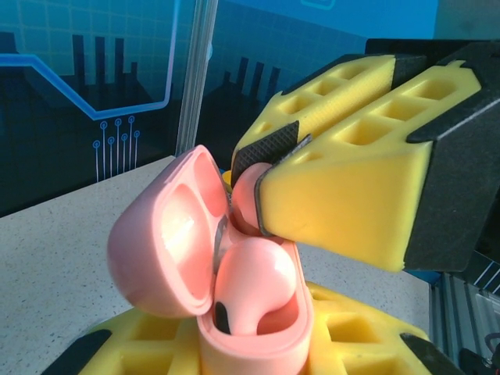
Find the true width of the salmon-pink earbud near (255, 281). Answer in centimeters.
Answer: 1.4 centimetres
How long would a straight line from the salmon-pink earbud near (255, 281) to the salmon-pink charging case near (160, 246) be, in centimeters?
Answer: 1.8 centimetres
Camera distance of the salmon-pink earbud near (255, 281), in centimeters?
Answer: 5.1 centimetres
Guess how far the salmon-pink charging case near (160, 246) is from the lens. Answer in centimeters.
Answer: 4.3 centimetres
